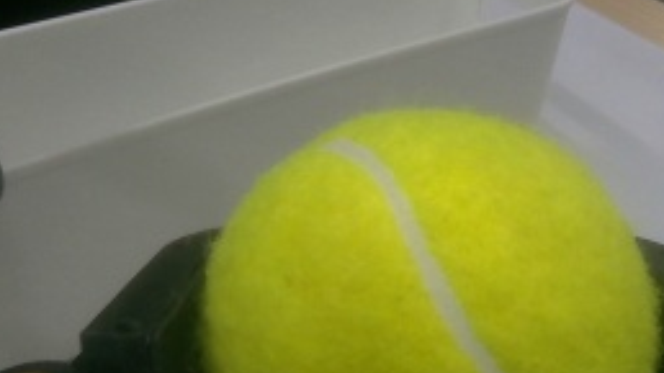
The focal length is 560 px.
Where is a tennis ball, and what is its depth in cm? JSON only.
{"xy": [433, 307], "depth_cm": 5.0}
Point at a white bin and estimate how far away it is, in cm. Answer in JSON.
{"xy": [140, 101], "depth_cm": 24.8}
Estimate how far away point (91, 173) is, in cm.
16.5
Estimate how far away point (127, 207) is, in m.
0.18
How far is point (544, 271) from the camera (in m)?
0.05
